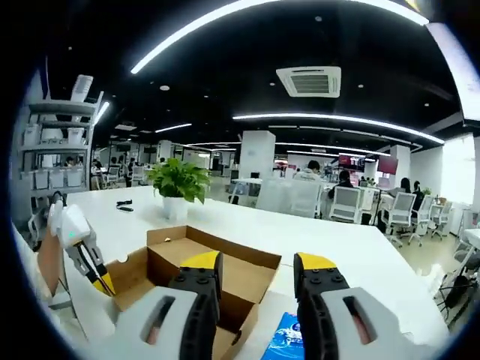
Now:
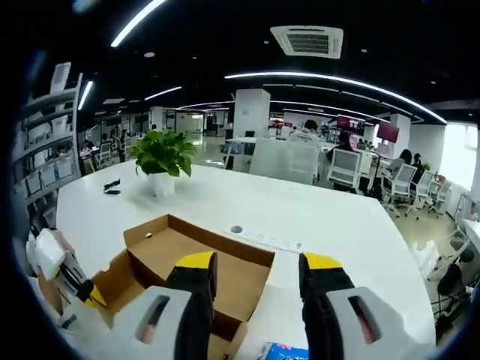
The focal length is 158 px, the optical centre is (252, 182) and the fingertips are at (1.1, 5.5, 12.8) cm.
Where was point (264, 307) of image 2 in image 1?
[270, 307]
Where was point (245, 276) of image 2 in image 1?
[254, 274]
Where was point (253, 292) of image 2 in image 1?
[261, 284]
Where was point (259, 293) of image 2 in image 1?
[266, 285]
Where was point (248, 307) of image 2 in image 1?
[258, 293]
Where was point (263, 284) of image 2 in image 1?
[270, 280]
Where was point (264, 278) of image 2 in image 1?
[271, 276]
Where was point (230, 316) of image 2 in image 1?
[243, 298]
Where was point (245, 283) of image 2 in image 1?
[254, 278]
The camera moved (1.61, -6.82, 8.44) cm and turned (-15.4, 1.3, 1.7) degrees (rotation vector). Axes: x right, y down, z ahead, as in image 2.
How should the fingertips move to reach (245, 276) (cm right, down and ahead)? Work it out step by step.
Match in image 1: (254, 274)
Lens distortion: significant, but it mostly cancels in the depth
With the camera's turn undone = (254, 274) rotated by (15.4, -1.3, -1.7) degrees = (252, 224)
Shift in y = 224 − 276 = -52 px
Pixels from centre = 224 − 182 = 42 px
Depth = (focal length × move down − pixels from centre × move ahead) / shift = (158 × (-6.82) − 42 × 8.44) / (-52) = (-1077.56 − 354.48) / (-52) = -1432.04 / (-52) = 27.5 cm
Right of the camera ≈ -1.3 cm
Down from the camera ≈ 18.6 cm
Offset = (right, down, depth) − fingertips = (-1.3, 18.6, 27.5) − (1.1, 5.5, 12.8) = (-2.4, 13.1, 14.7) cm
Is that point where the fingertips would close? no
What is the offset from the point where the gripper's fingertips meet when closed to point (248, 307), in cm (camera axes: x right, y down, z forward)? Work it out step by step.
Match in image 1: (258, 293)
Lens distortion: too large to triangulate
Depth by eye ≈ 19.1 cm
Right of the camera ≈ -0.6 cm
Down from the camera ≈ 19.6 cm
Offset = (right, down, depth) − fingertips = (-0.6, 19.6, 19.1) − (1.1, 5.5, 12.8) = (-1.7, 14.1, 6.3) cm
Is that point where the fingertips would close? no
